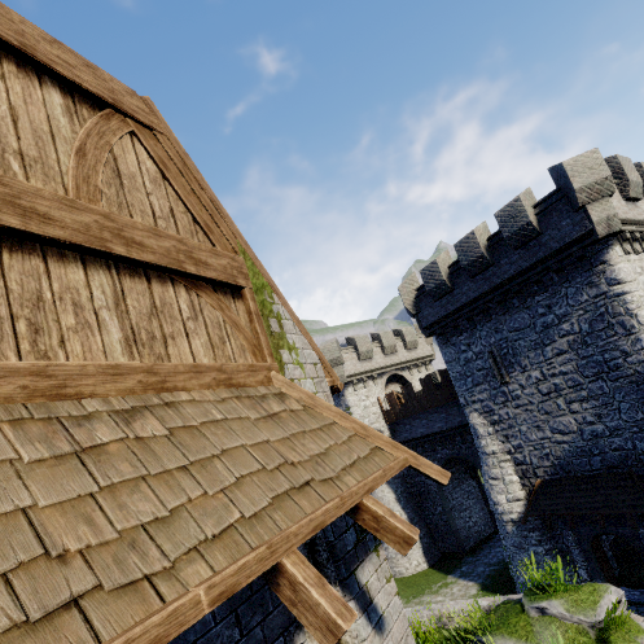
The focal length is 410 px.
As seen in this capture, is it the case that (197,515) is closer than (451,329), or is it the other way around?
(197,515)

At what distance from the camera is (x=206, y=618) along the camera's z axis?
2.60 metres

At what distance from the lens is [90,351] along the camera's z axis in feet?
9.41

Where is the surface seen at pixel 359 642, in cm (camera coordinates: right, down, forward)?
(36, 301, 365)

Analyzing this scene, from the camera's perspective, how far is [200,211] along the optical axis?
4558 mm

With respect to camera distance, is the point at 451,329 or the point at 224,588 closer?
the point at 224,588

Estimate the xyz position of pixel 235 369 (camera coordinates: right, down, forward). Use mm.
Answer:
(-770, 452, 3831)

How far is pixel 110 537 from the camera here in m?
1.84

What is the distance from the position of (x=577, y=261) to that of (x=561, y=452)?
8.34 metres

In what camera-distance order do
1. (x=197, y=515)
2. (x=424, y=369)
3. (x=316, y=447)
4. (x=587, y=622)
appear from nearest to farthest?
(x=197, y=515) < (x=316, y=447) < (x=587, y=622) < (x=424, y=369)

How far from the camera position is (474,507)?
94.7 feet

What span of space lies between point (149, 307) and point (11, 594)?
7.42ft

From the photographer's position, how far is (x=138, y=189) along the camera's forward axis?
3.97 metres

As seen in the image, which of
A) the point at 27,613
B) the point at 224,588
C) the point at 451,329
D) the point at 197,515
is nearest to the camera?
the point at 27,613

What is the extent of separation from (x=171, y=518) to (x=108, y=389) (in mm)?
1030

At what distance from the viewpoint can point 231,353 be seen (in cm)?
405

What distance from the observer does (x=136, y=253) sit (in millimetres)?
3474

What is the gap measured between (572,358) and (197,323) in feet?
56.5

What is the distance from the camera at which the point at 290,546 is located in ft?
7.53

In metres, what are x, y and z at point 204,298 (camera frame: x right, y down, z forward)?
(-1.09, -0.20, 4.06)

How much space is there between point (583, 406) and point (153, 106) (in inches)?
713

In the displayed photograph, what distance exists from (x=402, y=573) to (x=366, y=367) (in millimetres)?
14695
